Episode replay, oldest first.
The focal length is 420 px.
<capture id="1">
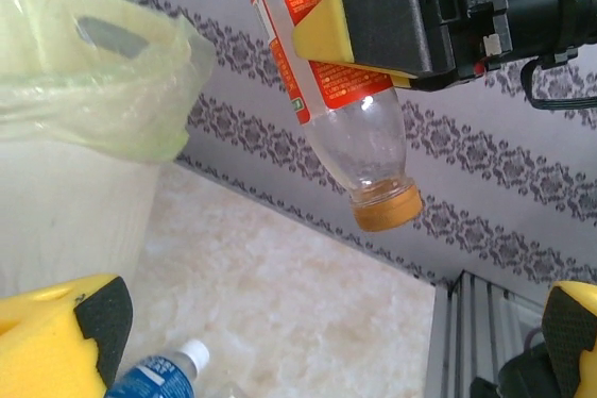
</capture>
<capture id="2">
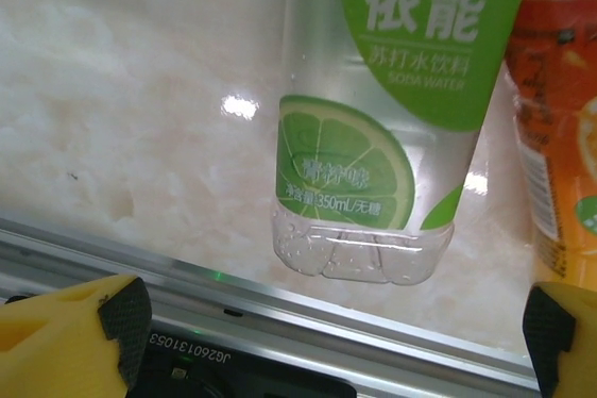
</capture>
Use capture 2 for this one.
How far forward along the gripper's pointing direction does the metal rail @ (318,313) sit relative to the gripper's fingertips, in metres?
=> ~0.084 m
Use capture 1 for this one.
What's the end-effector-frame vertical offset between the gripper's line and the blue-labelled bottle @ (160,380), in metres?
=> 0.246 m down
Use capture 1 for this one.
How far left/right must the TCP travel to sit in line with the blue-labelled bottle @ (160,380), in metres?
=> 0.142 m left
